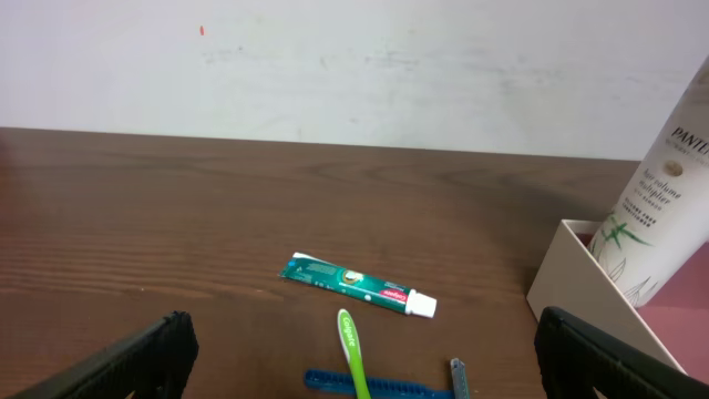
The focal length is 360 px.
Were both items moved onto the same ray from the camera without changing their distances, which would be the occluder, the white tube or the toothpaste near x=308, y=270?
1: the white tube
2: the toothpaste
1: the white tube
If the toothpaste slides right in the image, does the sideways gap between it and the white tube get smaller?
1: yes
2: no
1: yes
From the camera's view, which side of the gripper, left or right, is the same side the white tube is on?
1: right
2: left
1: right
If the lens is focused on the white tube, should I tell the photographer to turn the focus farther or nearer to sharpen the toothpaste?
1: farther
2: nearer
1: farther
